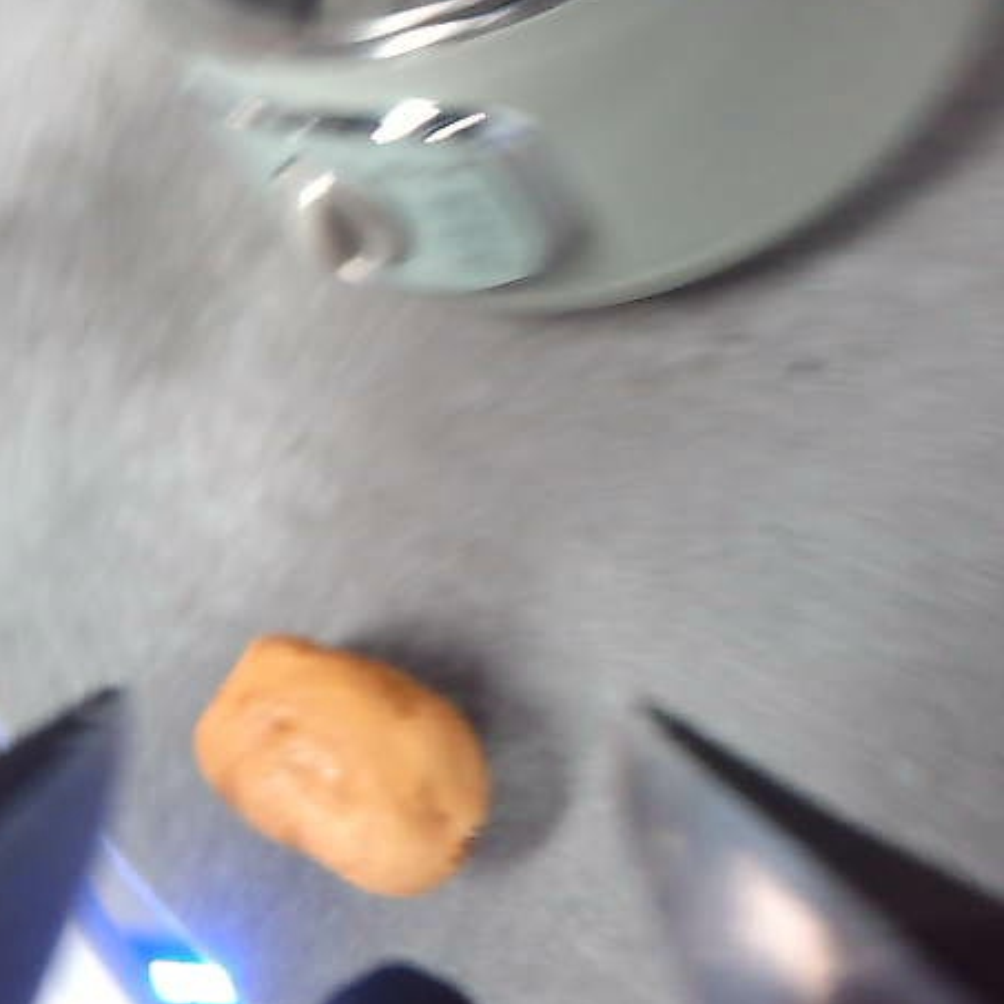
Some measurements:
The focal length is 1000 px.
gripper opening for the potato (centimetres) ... 5.6
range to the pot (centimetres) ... 24.4
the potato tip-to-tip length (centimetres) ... 8.8
